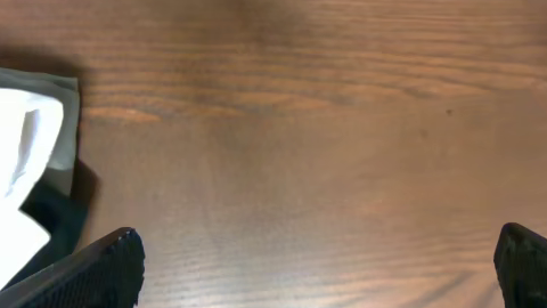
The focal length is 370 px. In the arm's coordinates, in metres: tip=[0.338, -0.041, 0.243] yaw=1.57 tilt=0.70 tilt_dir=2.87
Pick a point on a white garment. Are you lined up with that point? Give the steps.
White garment: at (3, 122)
Going straight down, the gripper lands at: (248, 207)
Offset right in the picture ≈ -0.154 m
Offset up in the picture ≈ 0.053 m
Picture right, in the arm's axes = (cos(yaw), sin(yaw)) = (cos(1.57), sin(1.57)) = (0.001, 1.000)
Picture up, in the arm's axes = (-sin(yaw), cos(yaw)) = (-1.000, 0.001)
Move = offset right · picture right + offset up · picture up = -0.154 · (0.001, 1.000) + 0.053 · (-1.000, 0.001) = (-0.053, -0.154) m
New position = tip + move = (0.338, -0.041) + (-0.053, -0.154) = (0.285, -0.195) m
Length of the move = √((-0.053)² + (-0.154)²) = 0.163 m
Lined up (within 0.02 m)? 0.163 ≥ 0.02, so no
